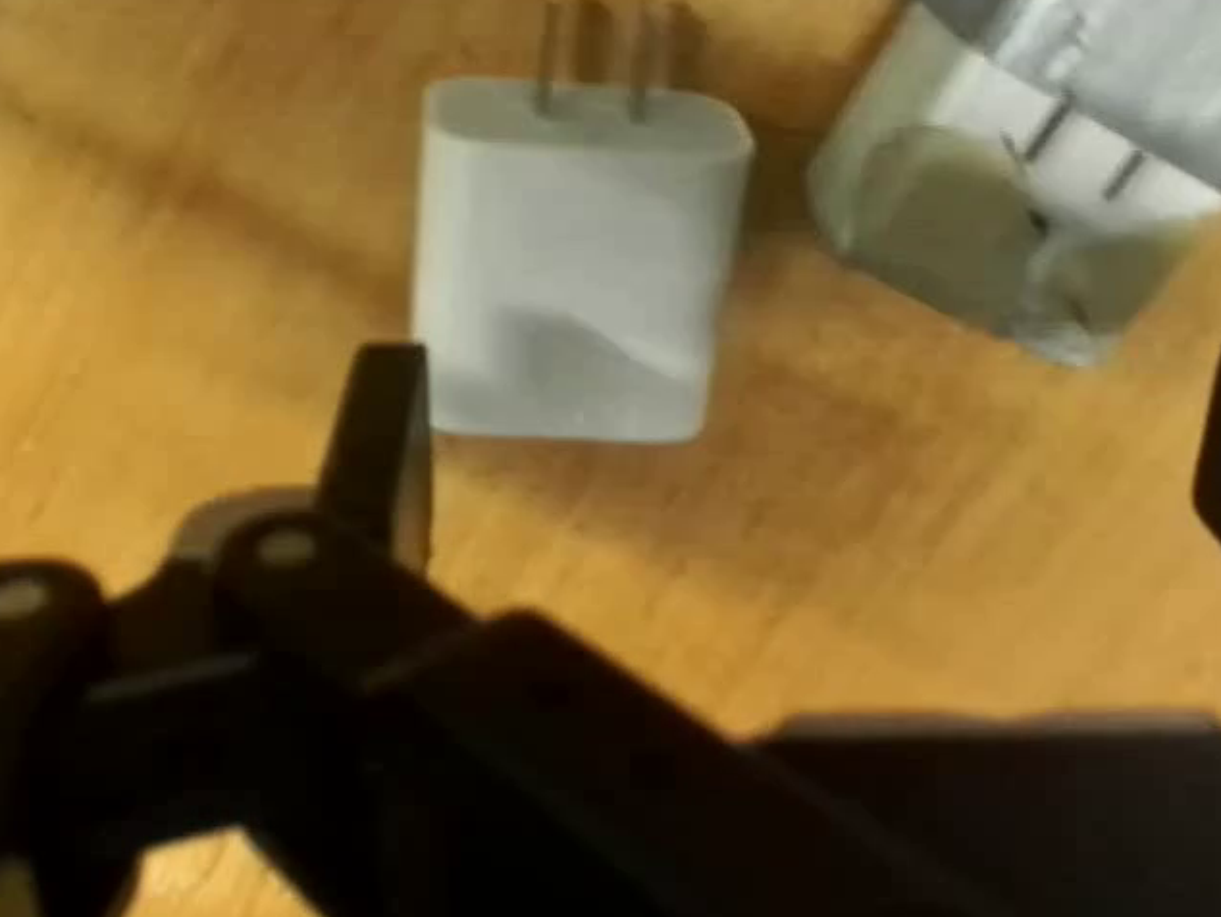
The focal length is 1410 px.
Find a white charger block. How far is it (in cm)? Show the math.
Pixel: (588, 180)
Edges: (570, 437), (590, 87)
Apparent span = √((590 - 570)² + (437 - 87)²) = 351 px
True span ≈ 4.6 cm
Depth = focal length · true span / apparent span = 1410 · 4.6 / 351 = 18.5 cm
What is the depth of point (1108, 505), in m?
0.236
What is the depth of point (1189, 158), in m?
0.175
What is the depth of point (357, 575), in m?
0.109
